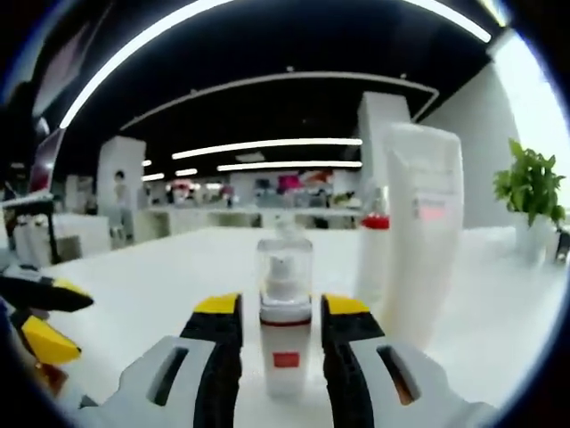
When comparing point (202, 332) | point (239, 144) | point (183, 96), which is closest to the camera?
point (202, 332)

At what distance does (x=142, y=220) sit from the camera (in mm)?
2747

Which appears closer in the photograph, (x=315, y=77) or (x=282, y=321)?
(x=282, y=321)

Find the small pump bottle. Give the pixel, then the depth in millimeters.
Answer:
[285,325], 85 millimeters

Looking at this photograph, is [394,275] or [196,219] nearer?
[394,275]

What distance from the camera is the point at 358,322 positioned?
0.243 ft

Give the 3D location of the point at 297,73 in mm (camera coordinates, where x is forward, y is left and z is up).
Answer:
(2101, -203, 1929)

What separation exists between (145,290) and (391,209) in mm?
356

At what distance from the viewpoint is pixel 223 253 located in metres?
0.50

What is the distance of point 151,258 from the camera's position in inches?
16.12

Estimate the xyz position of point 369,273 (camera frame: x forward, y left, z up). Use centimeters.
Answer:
(16.0, -8.1, -5.7)

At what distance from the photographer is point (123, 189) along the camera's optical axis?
2.87 metres

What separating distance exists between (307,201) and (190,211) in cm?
264.9

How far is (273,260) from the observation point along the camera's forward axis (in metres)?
0.09

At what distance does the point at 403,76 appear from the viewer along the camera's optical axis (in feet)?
5.62

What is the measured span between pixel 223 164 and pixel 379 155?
157.05 inches

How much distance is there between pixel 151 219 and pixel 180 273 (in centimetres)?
334.0

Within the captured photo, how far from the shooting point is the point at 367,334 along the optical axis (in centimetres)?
6.2
